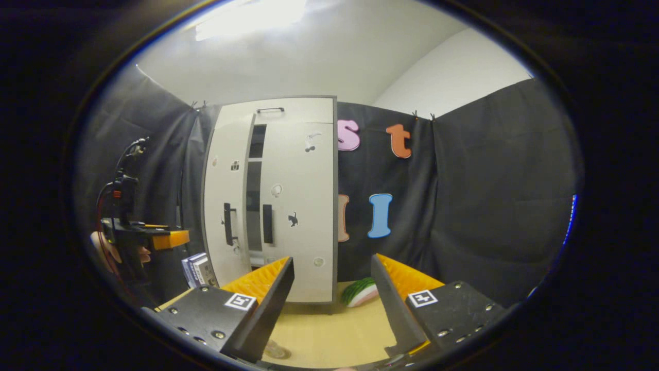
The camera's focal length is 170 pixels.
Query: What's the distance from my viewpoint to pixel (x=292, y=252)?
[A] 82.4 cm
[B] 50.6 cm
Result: [B] 50.6 cm
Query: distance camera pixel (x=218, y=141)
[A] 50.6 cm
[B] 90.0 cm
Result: [A] 50.6 cm
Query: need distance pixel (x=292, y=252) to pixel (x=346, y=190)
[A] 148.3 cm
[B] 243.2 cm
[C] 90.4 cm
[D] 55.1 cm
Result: [D] 55.1 cm
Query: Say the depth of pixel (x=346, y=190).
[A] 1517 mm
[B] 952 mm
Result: [B] 952 mm
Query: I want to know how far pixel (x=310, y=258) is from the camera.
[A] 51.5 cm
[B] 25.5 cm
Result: [A] 51.5 cm
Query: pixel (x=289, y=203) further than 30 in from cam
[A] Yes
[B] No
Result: [B] No
